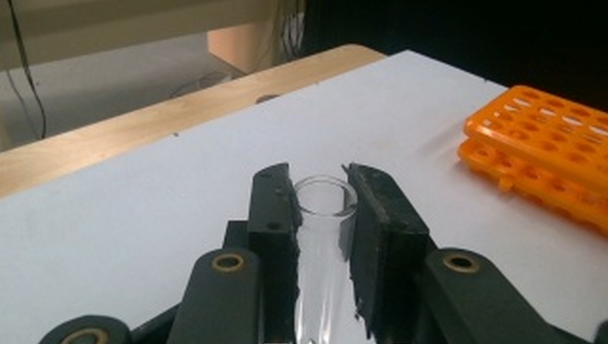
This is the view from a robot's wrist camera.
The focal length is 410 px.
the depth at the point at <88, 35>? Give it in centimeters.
136.0 cm

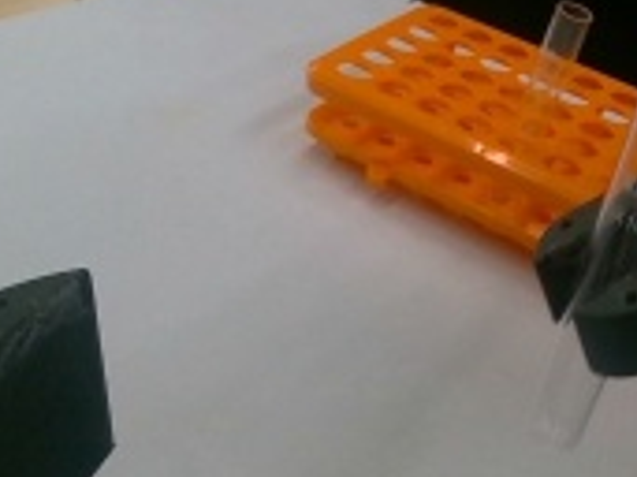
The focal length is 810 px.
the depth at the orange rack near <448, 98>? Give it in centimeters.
38.4 cm

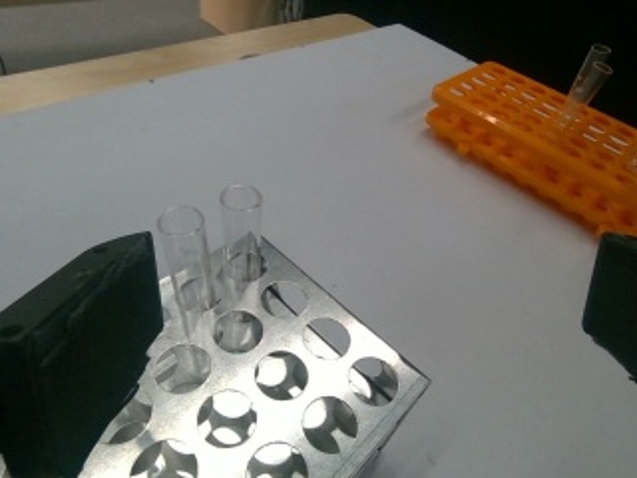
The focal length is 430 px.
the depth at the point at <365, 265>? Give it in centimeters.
29.2 cm

